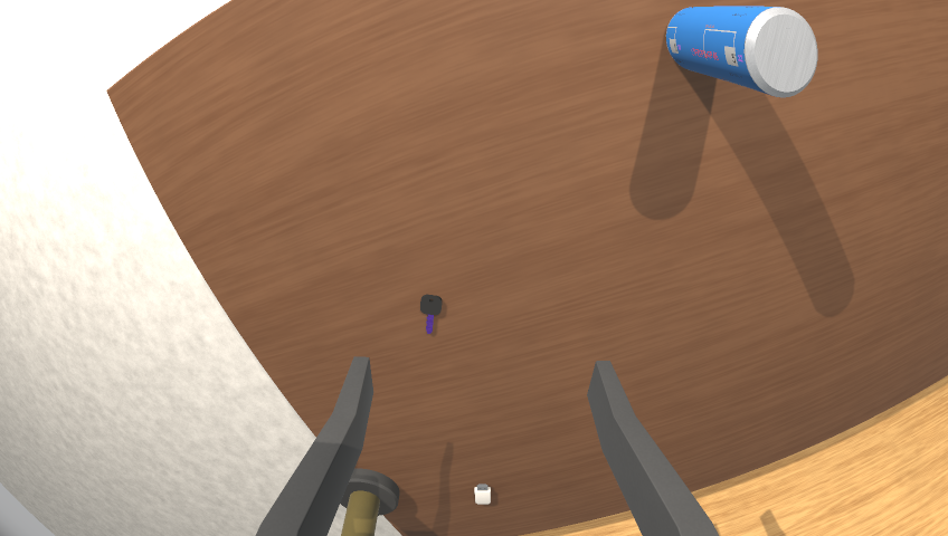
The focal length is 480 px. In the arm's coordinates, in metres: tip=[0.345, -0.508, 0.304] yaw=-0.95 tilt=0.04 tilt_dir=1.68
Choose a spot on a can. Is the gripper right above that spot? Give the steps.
Can: at (746, 46)
Spot straight below the gripper: (483, 167)
Offset right in the picture: about 0.137 m
Offset up in the picture: about 0.122 m
Picture right, in the arm's axes = (cos(yaw), sin(yaw)) = (cos(-0.95), sin(-0.95)) = (0.582, -0.813)
Picture up, in the arm's axes = (-sin(yaw), cos(yaw)) = (0.813, 0.582)
Move = offset right * picture right + offset up * picture up = 0.137 * (0.582, -0.813) + 0.122 * (0.813, 0.582) = (0.179, -0.040) m
Goal = tip + move = (0.345, -0.508) + (0.179, -0.040) = (0.524, -0.548) m
Distance to move = sqrt(0.179^2 + (-0.040)^2) = 0.183 m
Lined up (within 0.02 m)? 0.183 >= 0.02, so no
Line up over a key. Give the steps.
Key: at (430, 309)
Spot straight below the gripper: (483, 167)
Offset right in the picture: about -0.042 m
Offset up in the picture: about -0.138 m
Picture right, in the arm's axes = (cos(yaw), sin(yaw)) = (cos(-0.95), sin(-0.95)) = (0.582, -0.813)
Picture up, in the arm's axes = (-sin(yaw), cos(yaw)) = (0.813, 0.582)
Move = offset right * picture right + offset up * picture up = -0.042 * (0.582, -0.813) + (-0.138) * (0.813, 0.582) = (-0.137, -0.046) m
Goal = tip + move = (0.345, -0.508) + (-0.137, -0.046) = (0.208, -0.554) m
Distance to move = sqrt((-0.137)^2 + (-0.046)^2) = 0.145 m
Lined up before moving (within 0.02 m)? 0.145 >= 0.02, so no
